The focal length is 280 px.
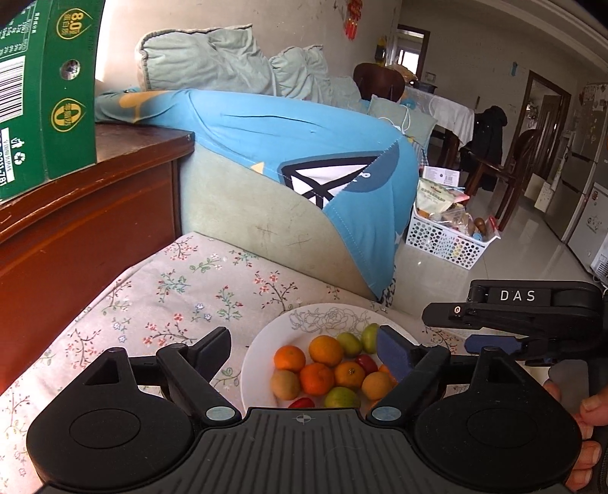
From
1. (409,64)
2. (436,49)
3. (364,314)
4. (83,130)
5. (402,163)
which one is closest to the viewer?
(83,130)

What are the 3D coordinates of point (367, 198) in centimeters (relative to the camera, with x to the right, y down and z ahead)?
(6.8, -7.0, 30.0)

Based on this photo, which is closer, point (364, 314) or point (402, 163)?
point (402, 163)

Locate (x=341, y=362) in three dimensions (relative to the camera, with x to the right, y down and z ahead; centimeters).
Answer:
(3.7, 10.0, 27.3)

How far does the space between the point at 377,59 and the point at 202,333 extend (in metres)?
2.976

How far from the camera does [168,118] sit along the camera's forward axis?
13.55 inches

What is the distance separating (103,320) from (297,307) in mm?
231

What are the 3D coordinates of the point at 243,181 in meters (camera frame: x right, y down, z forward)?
(-0.079, -0.105, 0.349)

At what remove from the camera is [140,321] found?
27.9 cm

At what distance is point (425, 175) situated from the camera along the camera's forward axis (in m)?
1.272

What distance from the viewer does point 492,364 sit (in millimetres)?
78

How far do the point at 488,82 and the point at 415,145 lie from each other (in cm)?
332.0

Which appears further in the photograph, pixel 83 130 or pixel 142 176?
pixel 142 176

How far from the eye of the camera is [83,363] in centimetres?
21.8

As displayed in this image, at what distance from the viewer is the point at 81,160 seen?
19.2 centimetres

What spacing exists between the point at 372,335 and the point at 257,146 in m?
0.253

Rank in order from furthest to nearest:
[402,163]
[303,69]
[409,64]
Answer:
[409,64] > [303,69] > [402,163]

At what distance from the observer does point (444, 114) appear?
1.838m

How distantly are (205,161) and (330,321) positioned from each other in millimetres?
268

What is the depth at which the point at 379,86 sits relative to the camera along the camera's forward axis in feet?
5.269

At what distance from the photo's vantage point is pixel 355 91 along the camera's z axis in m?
1.526

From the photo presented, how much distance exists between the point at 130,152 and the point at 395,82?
75.19 inches

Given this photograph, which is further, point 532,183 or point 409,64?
point 409,64
